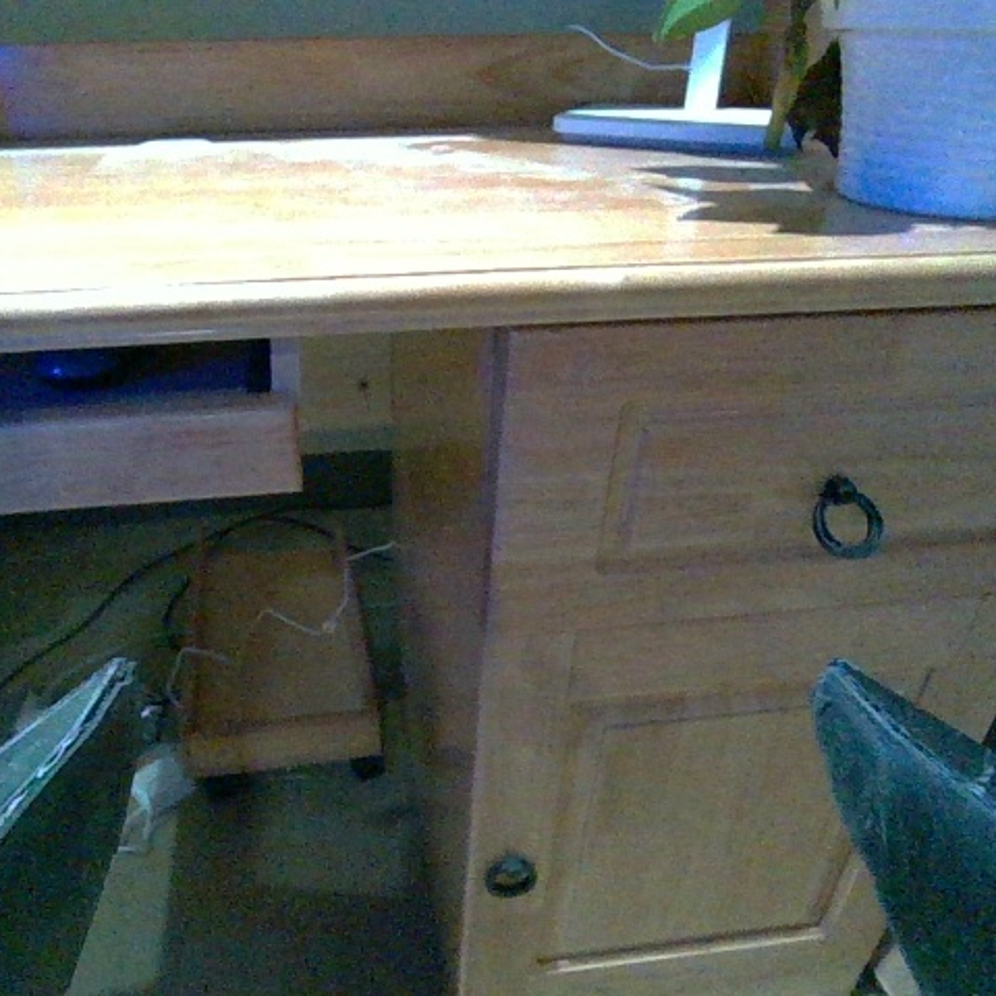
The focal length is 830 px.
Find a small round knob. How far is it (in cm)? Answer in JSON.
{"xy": [509, 876], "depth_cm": 64.4}
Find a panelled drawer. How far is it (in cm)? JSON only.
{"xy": [737, 476], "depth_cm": 45.4}
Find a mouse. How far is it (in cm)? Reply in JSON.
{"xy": [81, 372], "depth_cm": 39.2}
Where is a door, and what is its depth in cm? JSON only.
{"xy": [673, 828], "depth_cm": 63.6}
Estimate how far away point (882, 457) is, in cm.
45.9
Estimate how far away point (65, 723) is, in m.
0.09
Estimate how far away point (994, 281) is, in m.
0.40
